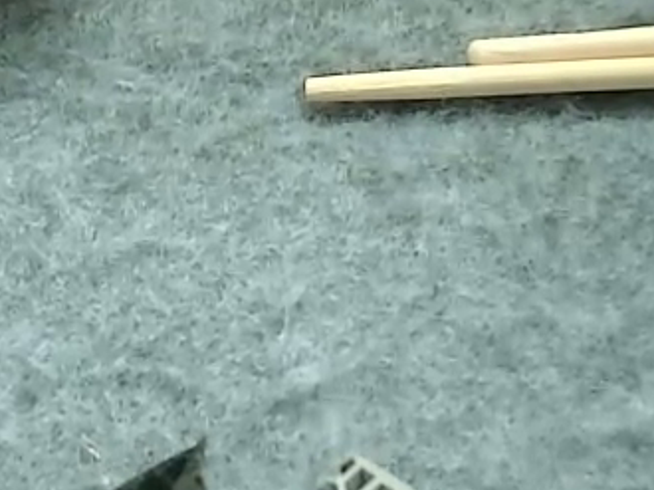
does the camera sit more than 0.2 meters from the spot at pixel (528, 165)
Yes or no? No.
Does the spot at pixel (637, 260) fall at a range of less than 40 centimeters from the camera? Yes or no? Yes.
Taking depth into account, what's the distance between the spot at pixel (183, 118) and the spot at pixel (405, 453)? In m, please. 0.079 meters.
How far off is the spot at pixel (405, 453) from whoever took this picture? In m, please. 0.152 meters.
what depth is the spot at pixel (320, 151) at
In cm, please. 17.4 centimeters.
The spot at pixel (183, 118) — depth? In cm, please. 17.9 centimeters.
